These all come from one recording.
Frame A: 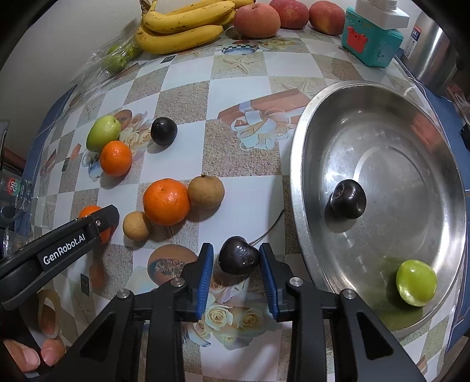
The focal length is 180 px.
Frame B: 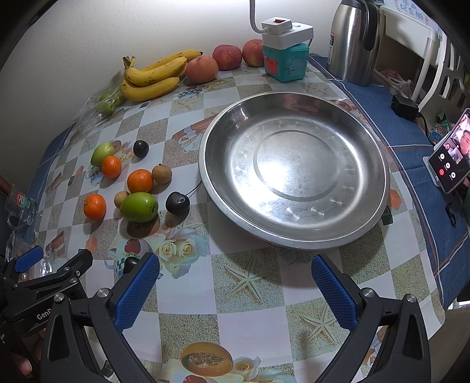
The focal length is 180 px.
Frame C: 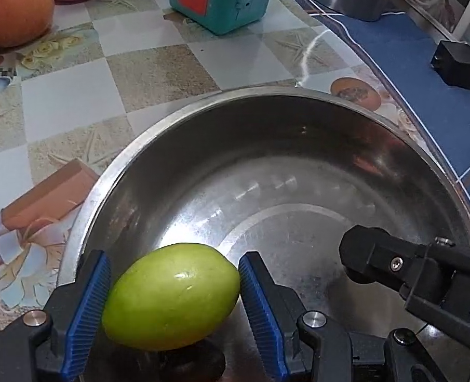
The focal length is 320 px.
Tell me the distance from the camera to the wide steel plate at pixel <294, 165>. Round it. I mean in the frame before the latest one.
The wide steel plate at pixel <294, 165> has a depth from the camera of 9 inches.
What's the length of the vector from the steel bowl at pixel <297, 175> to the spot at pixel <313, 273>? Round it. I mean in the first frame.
Measured point to point, the steel bowl at pixel <297, 175> and the spot at pixel <313, 273> are 2 inches apart.
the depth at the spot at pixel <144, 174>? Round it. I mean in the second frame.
The distance from the camera to the spot at pixel <144, 174> is 8 inches.
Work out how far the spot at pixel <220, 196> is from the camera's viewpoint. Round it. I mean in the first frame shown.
The spot at pixel <220, 196> is at a depth of 5 inches.
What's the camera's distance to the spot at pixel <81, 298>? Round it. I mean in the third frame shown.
The spot at pixel <81, 298> is at a depth of 3 inches.
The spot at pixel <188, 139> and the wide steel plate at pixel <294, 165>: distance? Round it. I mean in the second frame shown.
The distance separating the spot at pixel <188, 139> and the wide steel plate at pixel <294, 165> is roughly 6 inches.
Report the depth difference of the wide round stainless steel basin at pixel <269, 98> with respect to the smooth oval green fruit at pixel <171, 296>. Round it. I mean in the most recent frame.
Along the optical axis, the wide round stainless steel basin at pixel <269, 98> is offset behind the smooth oval green fruit at pixel <171, 296> by 3 inches.
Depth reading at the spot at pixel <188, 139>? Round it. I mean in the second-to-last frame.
The z-distance from the camera to the spot at pixel <188, 139> is 10 inches.
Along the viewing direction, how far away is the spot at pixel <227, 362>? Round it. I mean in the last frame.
The estimated depth of the spot at pixel <227, 362> from the camera is 6 inches.
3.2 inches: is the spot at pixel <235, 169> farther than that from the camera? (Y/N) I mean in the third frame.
Y
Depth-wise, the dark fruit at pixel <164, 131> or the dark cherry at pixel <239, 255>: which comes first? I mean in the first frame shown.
Between the dark cherry at pixel <239, 255> and the dark fruit at pixel <164, 131>, the nearer to the camera turns out to be the dark cherry.
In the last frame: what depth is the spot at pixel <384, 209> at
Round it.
The distance between the camera and the spot at pixel <384, 209> comes out to 8 inches.
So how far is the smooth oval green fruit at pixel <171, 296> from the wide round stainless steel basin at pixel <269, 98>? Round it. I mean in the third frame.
distance from the smooth oval green fruit at pixel <171, 296> to the wide round stainless steel basin at pixel <269, 98> is roughly 5 inches
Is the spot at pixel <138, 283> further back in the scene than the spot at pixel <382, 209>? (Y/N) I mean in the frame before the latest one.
N
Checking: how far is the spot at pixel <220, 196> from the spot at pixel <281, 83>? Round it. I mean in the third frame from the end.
The Euclidean distance from the spot at pixel <220, 196> to the spot at pixel <281, 83> measures 6 inches.
